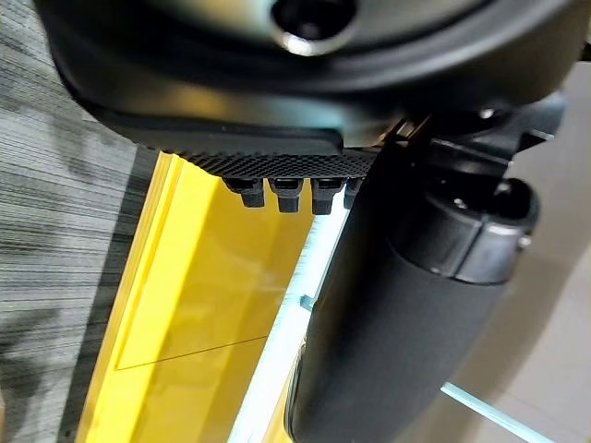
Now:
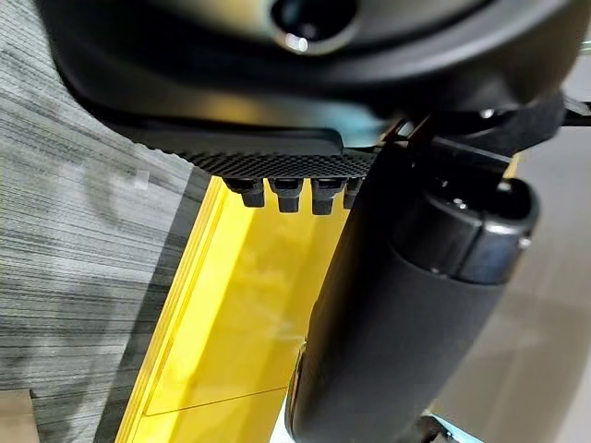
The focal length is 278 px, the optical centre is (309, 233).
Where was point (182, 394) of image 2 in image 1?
[154, 347]
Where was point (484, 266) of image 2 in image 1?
on the gripper
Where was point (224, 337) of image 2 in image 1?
[199, 289]
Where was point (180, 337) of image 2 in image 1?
[150, 290]
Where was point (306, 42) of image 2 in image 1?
moved
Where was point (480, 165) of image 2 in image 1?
on the gripper
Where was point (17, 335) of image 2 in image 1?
out of view
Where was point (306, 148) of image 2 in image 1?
on the gripper
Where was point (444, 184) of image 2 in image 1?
on the gripper
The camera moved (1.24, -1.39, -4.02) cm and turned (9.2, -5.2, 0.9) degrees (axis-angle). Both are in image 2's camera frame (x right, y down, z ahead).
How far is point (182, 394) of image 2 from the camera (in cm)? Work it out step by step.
Match in image 1: (154, 347)
Lens distortion: small
With the camera's turn undone = (154, 347) rotated by (-9.2, 5.2, -0.9) degrees = (177, 399)
Parallax in x = 177 - 182 = -5 px, too small to triangulate
Depth ≈ 58.3 cm
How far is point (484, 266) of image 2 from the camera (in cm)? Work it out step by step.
Match in image 1: it moves with the camera, so can't triangulate
Depth ≈ 5.1 cm
